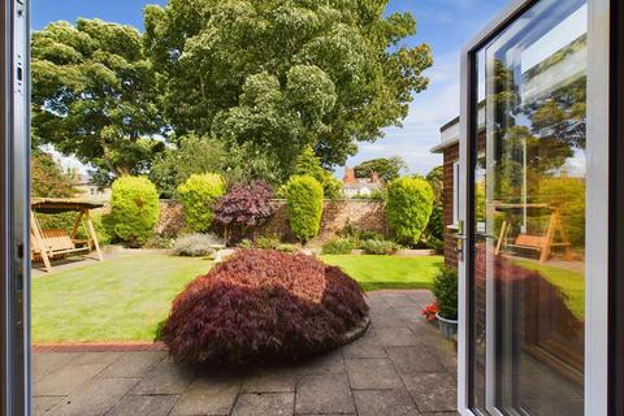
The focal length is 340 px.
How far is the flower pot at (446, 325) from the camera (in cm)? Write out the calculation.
Opposite edges: (437, 313), (455, 338)
Physical span ≈ 28.8 cm
Span in pixels = √((455 − 437)² + (338 − 313)²) = 31 px
Depth = focal length × physical span / span in pixels = 340 × 28.8 / 31 = 315.9 cm
